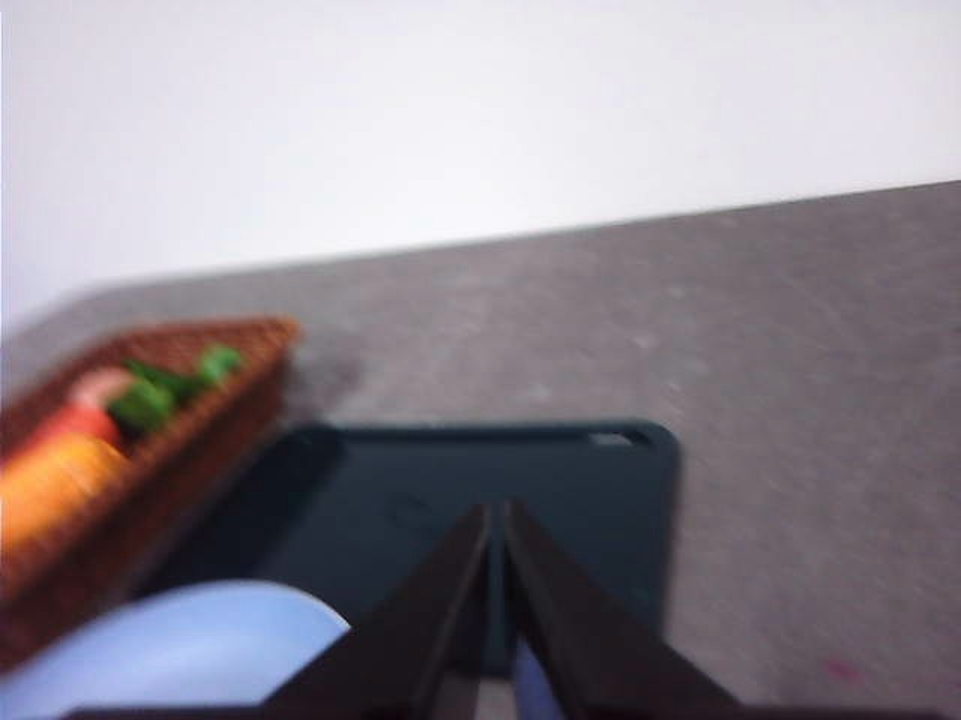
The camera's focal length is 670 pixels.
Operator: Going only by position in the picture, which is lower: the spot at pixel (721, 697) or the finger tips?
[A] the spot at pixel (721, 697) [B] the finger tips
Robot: A
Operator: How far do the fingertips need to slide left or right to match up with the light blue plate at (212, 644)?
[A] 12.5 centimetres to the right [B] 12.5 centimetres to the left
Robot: B
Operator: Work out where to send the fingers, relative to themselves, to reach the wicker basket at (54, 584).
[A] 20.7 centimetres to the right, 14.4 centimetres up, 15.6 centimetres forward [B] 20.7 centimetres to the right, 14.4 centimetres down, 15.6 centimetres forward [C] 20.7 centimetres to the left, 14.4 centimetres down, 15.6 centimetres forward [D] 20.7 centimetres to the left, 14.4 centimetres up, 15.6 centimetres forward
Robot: C
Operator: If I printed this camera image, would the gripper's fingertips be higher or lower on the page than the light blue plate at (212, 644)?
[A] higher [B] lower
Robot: A
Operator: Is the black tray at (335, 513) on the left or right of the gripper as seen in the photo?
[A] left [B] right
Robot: A
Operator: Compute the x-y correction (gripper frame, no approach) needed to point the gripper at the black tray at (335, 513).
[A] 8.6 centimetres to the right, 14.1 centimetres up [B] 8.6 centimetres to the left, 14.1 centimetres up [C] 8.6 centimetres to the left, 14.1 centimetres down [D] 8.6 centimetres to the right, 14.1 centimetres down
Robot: C
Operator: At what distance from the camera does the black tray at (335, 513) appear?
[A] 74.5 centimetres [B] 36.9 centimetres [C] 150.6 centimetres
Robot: B
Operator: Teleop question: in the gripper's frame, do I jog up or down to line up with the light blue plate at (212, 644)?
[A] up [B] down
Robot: B
